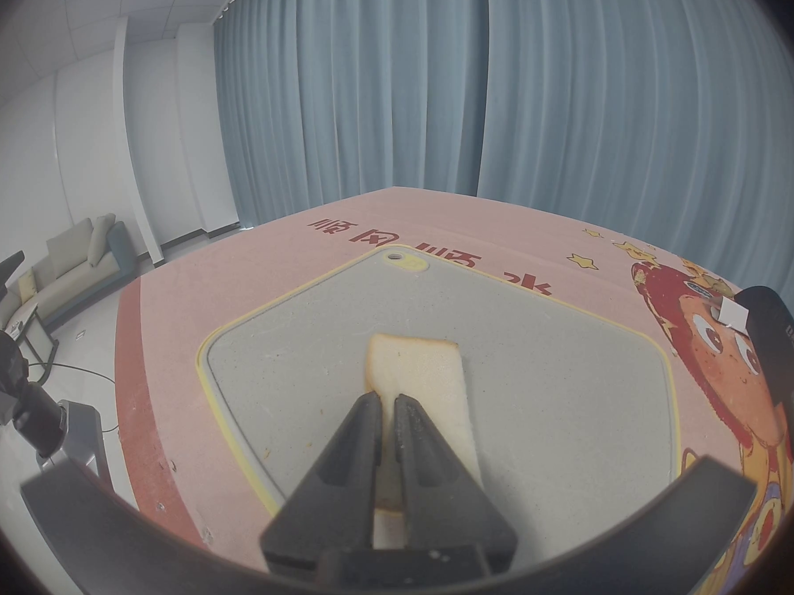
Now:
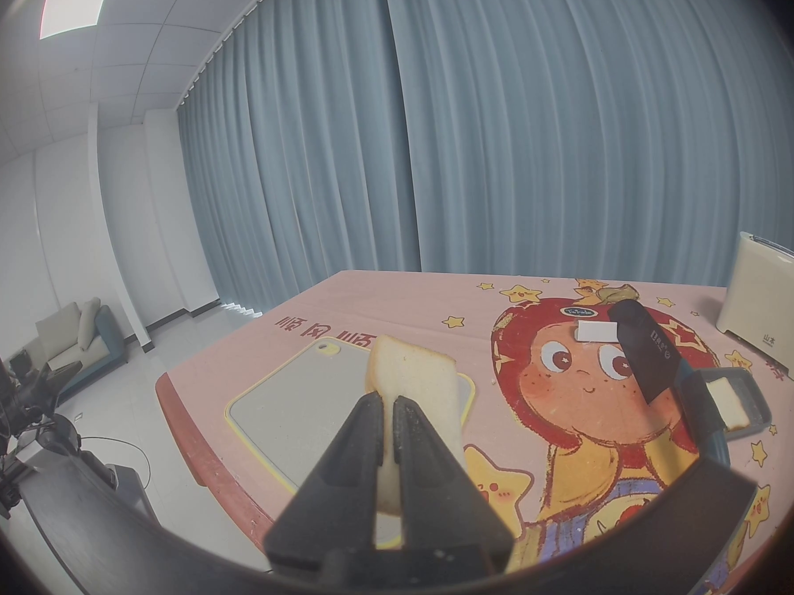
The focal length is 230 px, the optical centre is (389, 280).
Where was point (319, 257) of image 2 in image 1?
[354, 182]
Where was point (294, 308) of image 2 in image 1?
[334, 212]
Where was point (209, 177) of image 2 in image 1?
[242, 92]
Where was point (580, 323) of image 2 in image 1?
[724, 302]
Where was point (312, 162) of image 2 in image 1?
[363, 76]
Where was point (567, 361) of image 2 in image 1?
[719, 342]
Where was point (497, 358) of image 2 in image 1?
[659, 318]
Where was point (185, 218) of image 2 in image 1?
[212, 136]
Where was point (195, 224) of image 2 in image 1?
[222, 142]
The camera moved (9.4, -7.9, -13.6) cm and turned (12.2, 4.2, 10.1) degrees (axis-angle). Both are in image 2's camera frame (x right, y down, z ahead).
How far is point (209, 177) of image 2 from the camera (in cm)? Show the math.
Match in image 1: (242, 92)
Lens distortion: too large to triangulate
Estimated depth ≈ 187.6 cm
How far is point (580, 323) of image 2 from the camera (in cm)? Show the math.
Match in image 1: (724, 302)
Lens distortion: too large to triangulate
Estimated depth ≈ 25.3 cm
